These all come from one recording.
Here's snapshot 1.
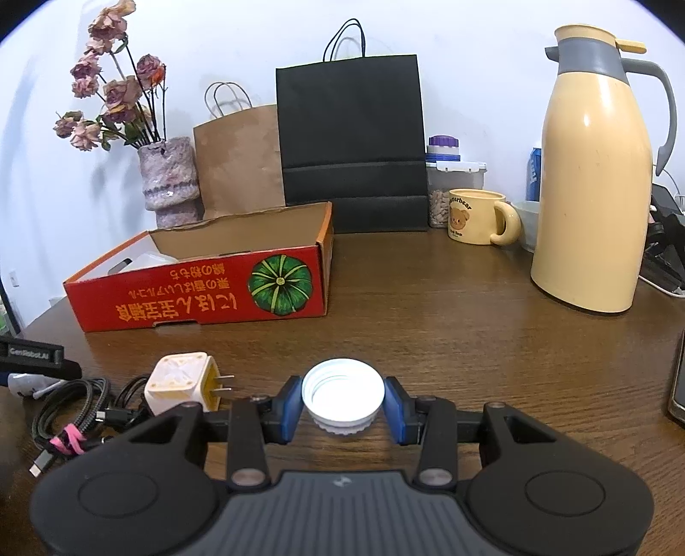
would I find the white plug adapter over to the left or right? Left.
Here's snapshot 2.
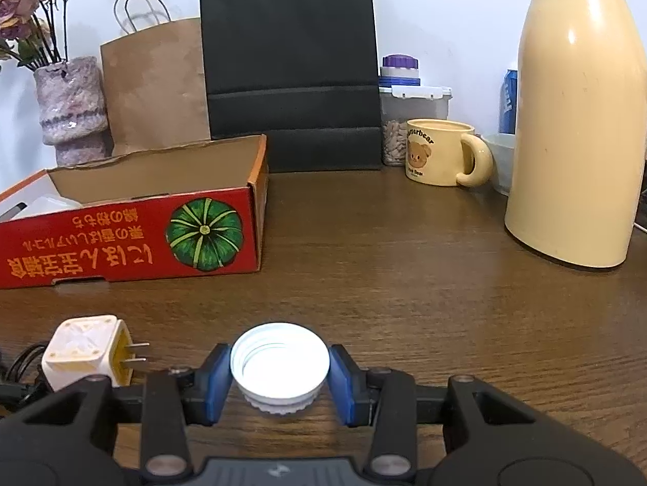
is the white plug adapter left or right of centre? Left.
